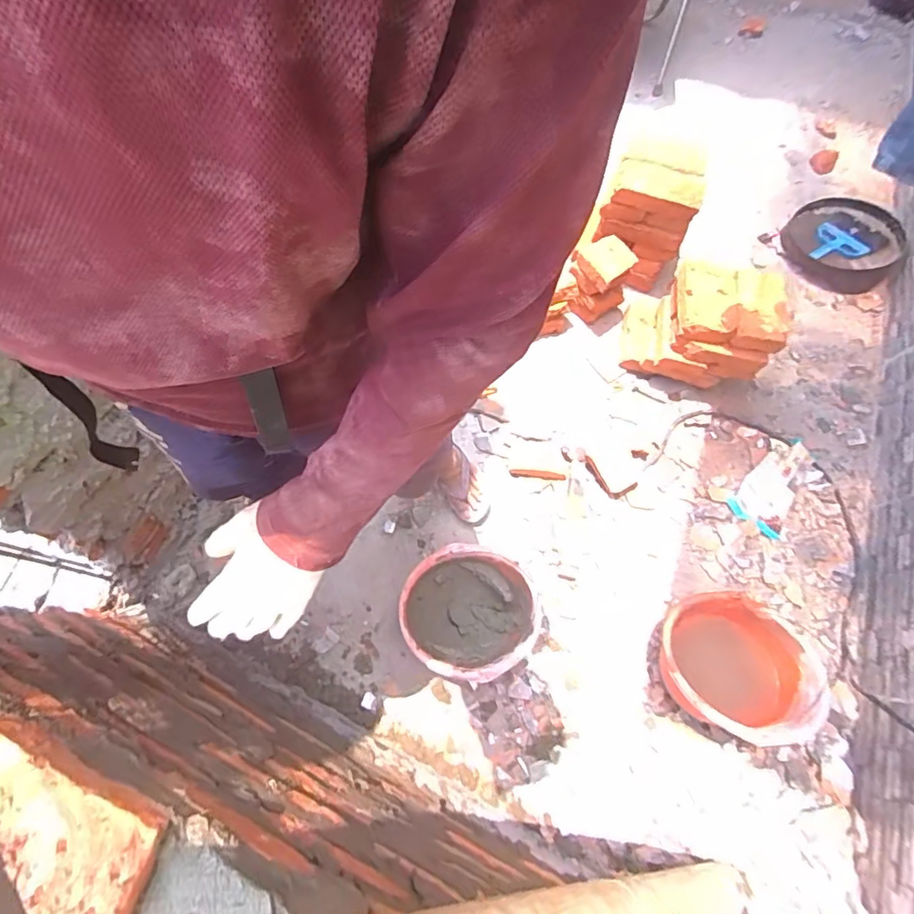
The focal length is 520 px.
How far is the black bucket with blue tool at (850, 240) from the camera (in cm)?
145.1
